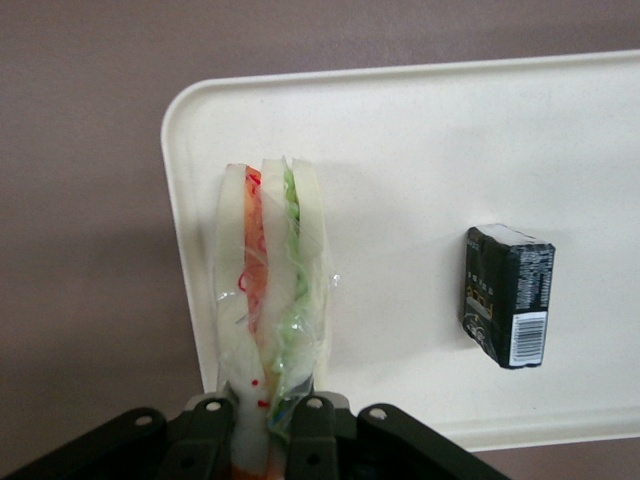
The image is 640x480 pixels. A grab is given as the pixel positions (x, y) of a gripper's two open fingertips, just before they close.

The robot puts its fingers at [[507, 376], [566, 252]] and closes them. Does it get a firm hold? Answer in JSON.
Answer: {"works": false, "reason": "slips"}

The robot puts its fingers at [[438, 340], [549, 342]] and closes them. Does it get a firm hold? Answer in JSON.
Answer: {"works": true}

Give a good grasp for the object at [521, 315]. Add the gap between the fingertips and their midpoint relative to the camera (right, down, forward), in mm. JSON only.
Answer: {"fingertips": [[474, 351], [527, 221]], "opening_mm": 89, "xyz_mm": [111, 28, 241]}

